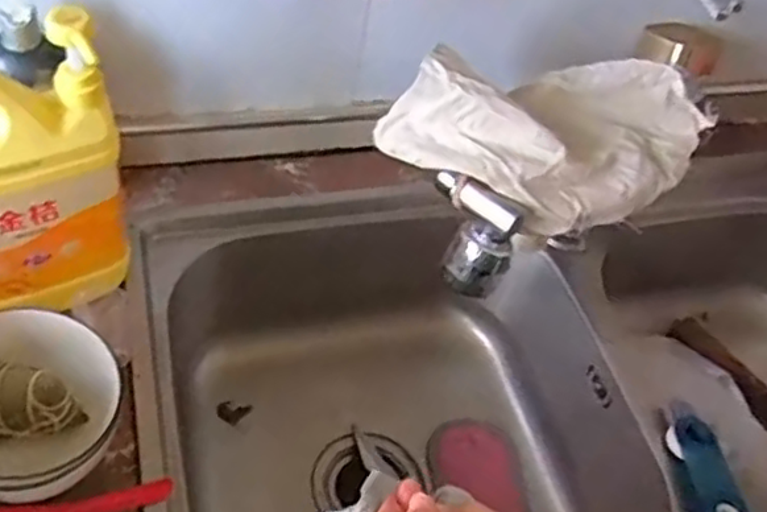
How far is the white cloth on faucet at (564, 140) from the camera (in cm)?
61.9
